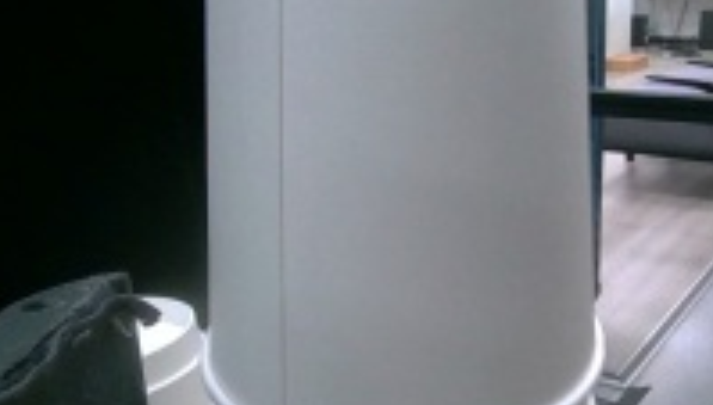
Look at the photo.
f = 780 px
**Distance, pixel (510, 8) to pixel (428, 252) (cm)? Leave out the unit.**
4.2

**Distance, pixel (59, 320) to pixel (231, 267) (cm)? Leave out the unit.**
6.9

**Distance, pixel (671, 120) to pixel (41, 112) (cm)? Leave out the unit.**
95.5

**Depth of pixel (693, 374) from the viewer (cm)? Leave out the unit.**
185.7

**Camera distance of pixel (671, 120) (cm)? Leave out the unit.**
112.7

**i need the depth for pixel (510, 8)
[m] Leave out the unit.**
0.126

